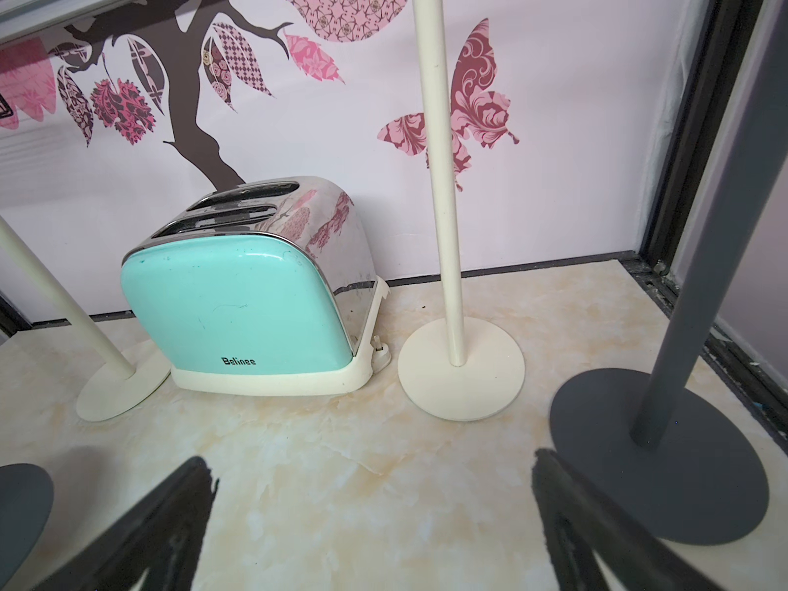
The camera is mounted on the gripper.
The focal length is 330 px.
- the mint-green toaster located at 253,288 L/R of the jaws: left
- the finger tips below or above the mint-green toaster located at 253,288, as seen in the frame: below
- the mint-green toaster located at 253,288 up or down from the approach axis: down
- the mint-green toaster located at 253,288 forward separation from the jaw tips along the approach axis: 21.2 cm
